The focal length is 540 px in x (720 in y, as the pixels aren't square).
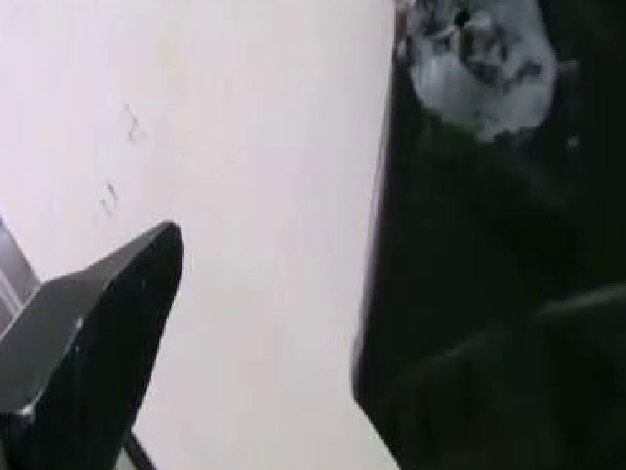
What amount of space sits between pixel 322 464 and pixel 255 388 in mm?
86

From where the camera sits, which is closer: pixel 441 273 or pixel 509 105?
pixel 509 105

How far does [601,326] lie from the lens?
0.253 m

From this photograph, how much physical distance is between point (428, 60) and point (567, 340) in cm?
12.8

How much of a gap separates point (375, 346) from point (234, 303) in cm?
20.0

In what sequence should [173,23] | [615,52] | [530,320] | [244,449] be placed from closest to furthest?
[615,52], [530,320], [173,23], [244,449]

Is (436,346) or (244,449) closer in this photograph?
(436,346)

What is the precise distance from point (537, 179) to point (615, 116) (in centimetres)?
4.1

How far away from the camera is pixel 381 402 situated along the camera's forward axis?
1.166ft

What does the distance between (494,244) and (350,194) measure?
12.4 centimetres

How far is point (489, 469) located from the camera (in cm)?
32.7

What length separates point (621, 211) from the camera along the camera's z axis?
0.226 meters

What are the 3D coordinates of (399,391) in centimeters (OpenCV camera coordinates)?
(5.6, 7.5, 34.4)

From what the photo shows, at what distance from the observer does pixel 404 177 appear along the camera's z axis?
294 millimetres

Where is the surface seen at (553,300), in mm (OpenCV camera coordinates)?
(122, 25, 264)

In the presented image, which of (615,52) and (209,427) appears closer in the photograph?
(615,52)

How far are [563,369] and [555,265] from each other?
4.8 cm

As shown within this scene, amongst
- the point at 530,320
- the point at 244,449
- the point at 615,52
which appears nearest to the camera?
the point at 615,52

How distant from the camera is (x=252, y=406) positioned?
555 mm

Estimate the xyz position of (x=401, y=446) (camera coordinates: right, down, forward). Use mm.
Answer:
(60, 106, 359)

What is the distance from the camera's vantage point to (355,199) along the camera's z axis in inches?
14.63

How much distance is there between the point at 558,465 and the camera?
29.9 centimetres

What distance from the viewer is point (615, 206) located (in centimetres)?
22.7
